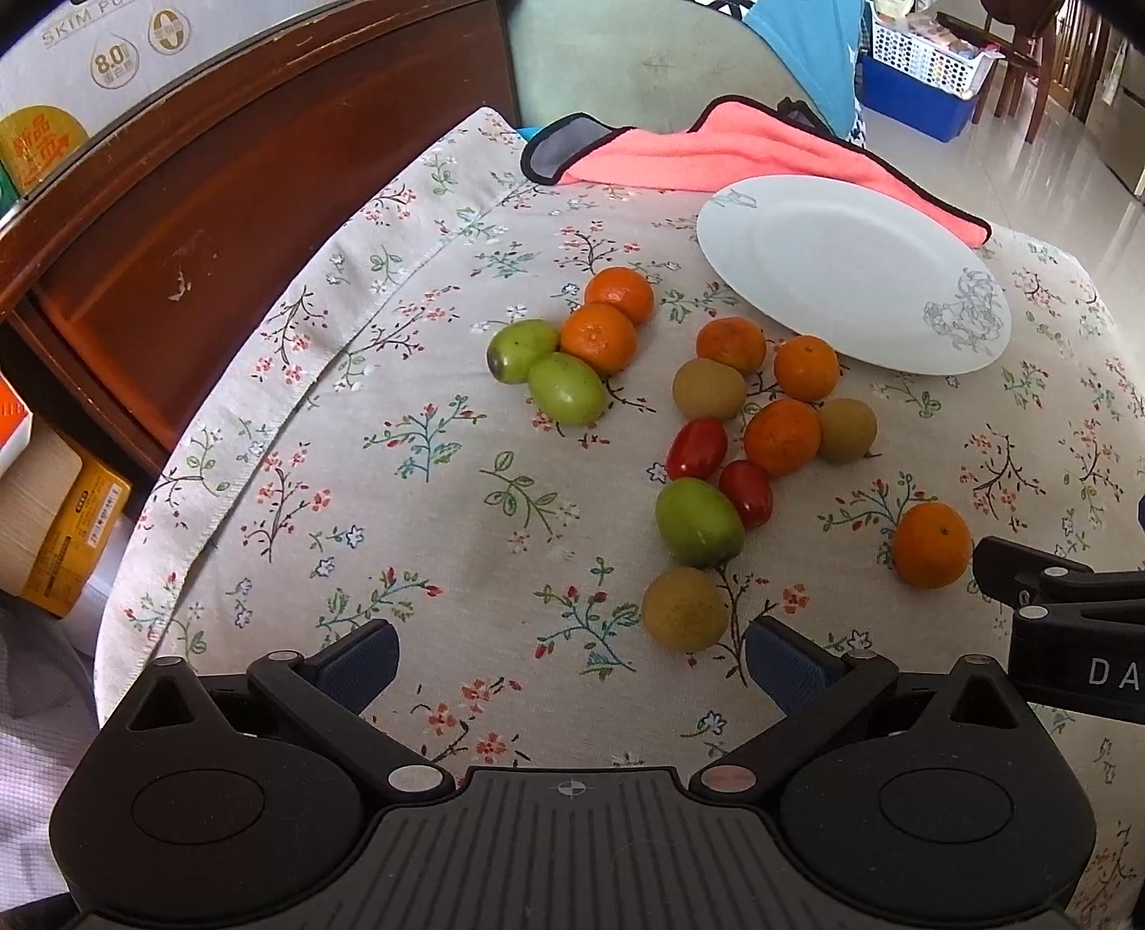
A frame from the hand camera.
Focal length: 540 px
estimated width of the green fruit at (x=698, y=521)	0.027m
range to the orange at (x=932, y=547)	0.164m
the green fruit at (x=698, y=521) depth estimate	0.180m
